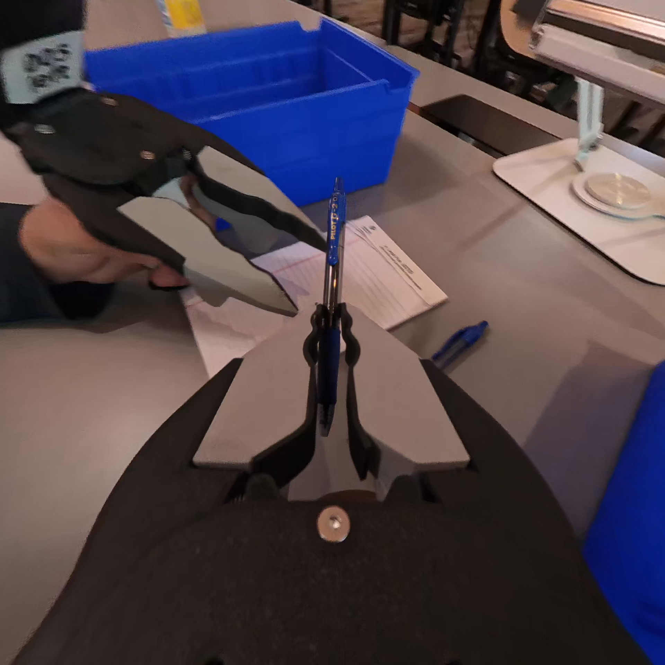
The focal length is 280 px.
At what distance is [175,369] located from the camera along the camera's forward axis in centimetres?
21.4

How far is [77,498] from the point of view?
6.69 inches

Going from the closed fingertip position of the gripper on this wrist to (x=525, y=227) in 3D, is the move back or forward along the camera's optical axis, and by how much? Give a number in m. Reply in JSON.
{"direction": "forward", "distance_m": 0.141}

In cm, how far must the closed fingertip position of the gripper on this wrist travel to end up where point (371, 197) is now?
22.7

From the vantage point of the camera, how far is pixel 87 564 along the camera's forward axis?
0.048 m

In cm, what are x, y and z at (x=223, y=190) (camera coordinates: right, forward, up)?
(-6.8, 17.3, 8.8)

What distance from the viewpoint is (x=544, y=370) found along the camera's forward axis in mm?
210

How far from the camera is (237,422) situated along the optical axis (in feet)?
0.239

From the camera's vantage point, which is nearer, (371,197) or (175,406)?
(175,406)

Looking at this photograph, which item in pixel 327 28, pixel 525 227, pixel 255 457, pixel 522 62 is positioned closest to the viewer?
pixel 255 457

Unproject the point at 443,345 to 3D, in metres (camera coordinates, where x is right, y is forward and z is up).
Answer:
(0.087, 0.217, -0.010)

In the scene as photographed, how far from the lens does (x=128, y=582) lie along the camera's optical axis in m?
0.043

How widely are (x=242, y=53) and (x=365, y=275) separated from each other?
32.6 centimetres

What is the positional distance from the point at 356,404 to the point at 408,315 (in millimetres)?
172

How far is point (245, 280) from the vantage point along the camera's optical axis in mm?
151

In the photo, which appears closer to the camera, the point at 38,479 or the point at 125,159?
the point at 125,159

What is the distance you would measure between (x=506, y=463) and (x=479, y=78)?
2728mm

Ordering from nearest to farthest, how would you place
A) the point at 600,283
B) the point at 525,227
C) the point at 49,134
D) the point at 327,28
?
the point at 49,134, the point at 600,283, the point at 525,227, the point at 327,28

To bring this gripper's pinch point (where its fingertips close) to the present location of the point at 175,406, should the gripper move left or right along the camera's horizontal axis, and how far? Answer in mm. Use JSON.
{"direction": "left", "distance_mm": 112}

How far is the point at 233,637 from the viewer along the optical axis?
0.125 feet

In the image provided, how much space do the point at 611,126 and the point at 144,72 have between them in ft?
9.320

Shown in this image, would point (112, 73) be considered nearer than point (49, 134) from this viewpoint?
No

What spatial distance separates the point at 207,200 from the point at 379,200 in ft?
0.664

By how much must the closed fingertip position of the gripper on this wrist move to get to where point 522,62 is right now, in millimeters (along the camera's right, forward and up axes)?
(1089, 1446, 1530)

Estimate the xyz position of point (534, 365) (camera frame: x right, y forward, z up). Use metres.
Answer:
(0.154, 0.212, -0.025)

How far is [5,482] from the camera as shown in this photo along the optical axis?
0.175m

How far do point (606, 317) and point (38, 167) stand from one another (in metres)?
0.392
